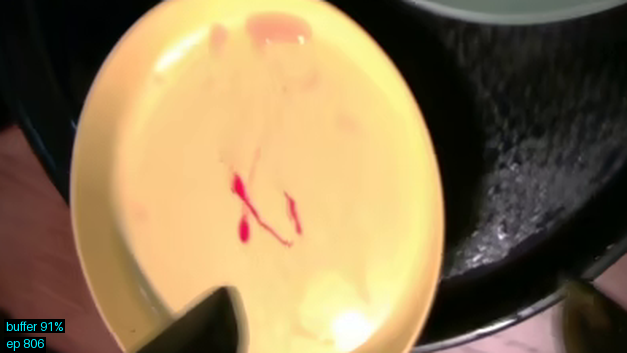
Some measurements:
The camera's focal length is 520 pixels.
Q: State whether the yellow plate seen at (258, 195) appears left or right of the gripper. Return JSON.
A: {"result": "left"}
